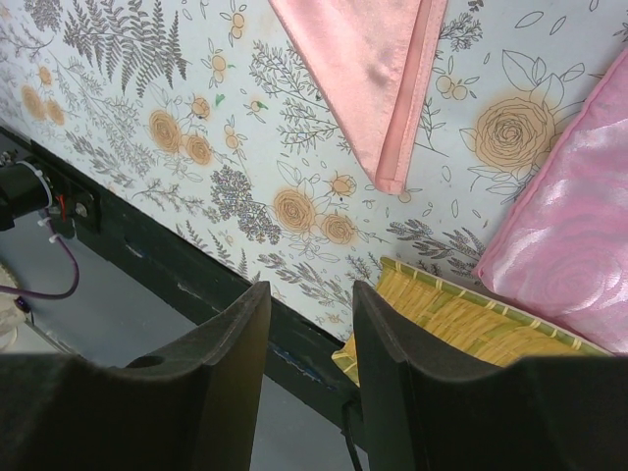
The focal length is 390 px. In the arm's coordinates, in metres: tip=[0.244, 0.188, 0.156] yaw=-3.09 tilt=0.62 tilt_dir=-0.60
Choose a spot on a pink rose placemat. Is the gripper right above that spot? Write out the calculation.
Pink rose placemat: pixel (556, 259)
Where the gripper would land: (418, 176)
Error right in the image ≈ 0.090 m
Error up in the image ≈ -0.027 m
Image right, in the arm's axes = (cos(yaw), sin(yaw)) = (cos(-3.09), sin(-3.09)) = (-0.999, -0.052)
Image up, in the arm's axes = (-sin(yaw), cos(yaw)) = (0.052, -0.999)
Move = error right × image right + error up × image up = 0.090 × (-0.999, -0.052) + (-0.027) × (0.052, -0.999) = (-0.091, 0.022) m
New position = tip + move = (0.244, 0.188) + (-0.091, 0.022) = (0.153, 0.210) m
Distance to move = √((-0.091)² + 0.022²) = 0.094 m
Lined up (within 0.02 m)? 0.094 ≥ 0.02, so no
